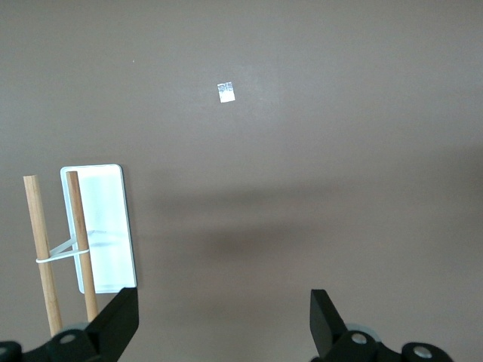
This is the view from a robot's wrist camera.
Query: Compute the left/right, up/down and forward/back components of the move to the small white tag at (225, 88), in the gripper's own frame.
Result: 0.021 m left, 0.192 m up, 0.340 m forward.
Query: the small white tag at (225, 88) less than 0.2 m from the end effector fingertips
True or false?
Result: False.
